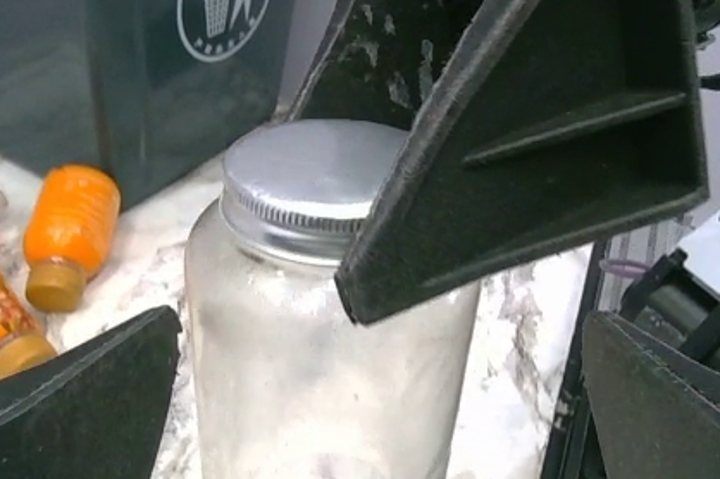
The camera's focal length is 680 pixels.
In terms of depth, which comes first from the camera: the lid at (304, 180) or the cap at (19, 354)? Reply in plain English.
The lid is in front.
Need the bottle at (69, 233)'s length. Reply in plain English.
I'd guess 12.2 centimetres.
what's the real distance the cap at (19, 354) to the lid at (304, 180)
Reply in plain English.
My estimate is 39.3 centimetres.
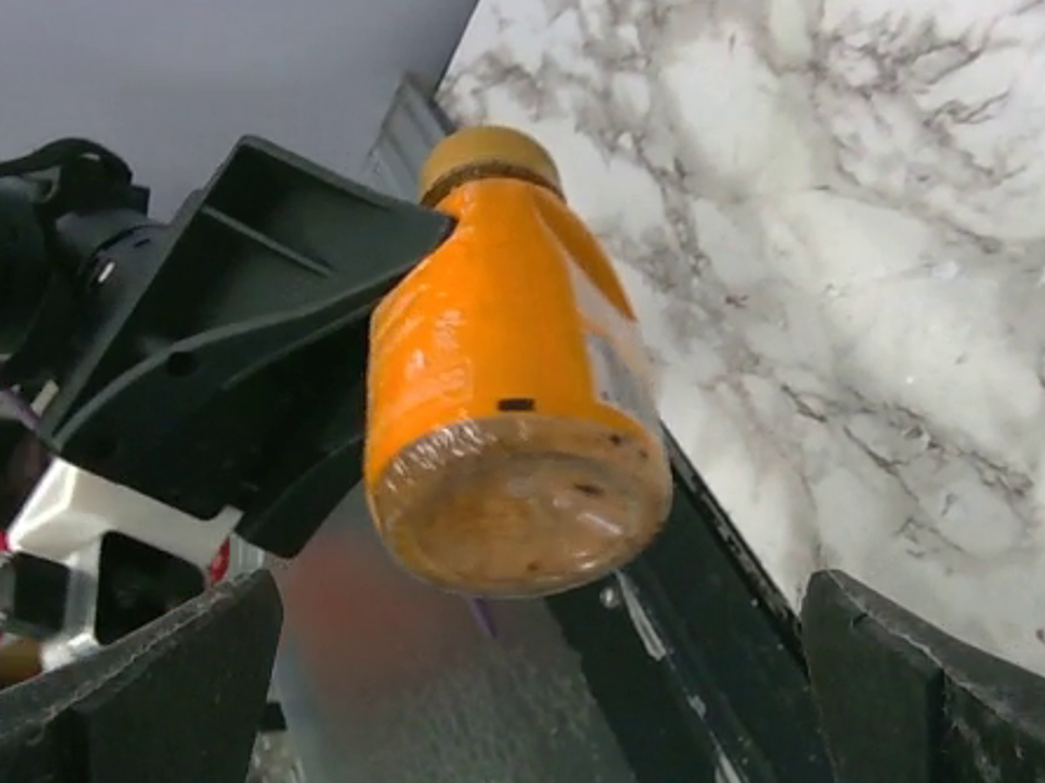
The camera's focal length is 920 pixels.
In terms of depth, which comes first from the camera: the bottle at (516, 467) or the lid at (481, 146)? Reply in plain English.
The bottle is in front.
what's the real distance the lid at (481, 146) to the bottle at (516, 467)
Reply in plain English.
My estimate is 10.5 centimetres.
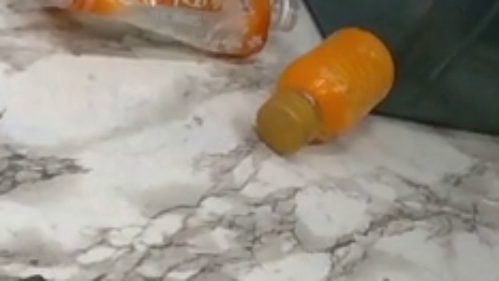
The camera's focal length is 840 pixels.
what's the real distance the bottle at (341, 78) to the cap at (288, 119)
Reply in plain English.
My estimate is 5.4 centimetres.
